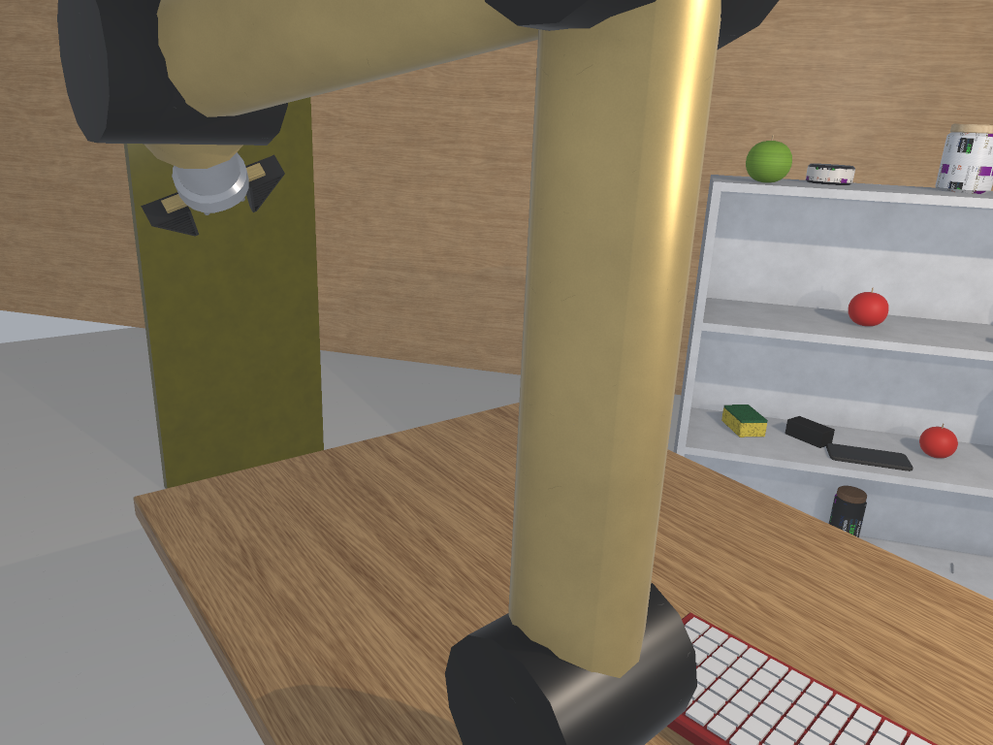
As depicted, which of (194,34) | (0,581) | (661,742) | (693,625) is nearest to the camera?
(194,34)

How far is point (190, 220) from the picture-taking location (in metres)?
0.691

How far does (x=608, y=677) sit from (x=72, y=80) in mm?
525

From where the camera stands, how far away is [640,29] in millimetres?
308

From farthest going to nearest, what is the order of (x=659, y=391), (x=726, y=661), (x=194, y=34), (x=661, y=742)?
(x=726, y=661), (x=661, y=742), (x=194, y=34), (x=659, y=391)

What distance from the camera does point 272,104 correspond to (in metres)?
0.480

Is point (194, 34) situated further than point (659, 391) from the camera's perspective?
Yes

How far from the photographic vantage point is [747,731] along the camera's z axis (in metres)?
0.564

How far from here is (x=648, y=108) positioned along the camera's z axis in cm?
31.7

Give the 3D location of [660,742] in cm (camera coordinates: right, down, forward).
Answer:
(12.9, 29.0, 57.3)

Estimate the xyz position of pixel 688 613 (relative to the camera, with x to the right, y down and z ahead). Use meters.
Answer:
(0.185, 0.232, 0.703)

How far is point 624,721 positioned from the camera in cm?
41.8

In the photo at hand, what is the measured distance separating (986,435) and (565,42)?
5.337ft

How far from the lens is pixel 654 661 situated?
0.441 metres

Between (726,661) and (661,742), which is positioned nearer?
(661,742)

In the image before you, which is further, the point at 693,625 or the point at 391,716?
the point at 693,625

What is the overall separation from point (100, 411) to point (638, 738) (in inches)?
116.20

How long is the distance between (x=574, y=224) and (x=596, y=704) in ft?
0.865

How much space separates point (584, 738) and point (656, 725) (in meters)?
0.074

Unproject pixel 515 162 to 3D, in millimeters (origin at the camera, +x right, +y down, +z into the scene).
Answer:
(83, -925, 3213)

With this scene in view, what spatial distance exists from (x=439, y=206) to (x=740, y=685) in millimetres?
2972

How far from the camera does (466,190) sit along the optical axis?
3.305 m

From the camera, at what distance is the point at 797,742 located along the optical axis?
55.8 cm
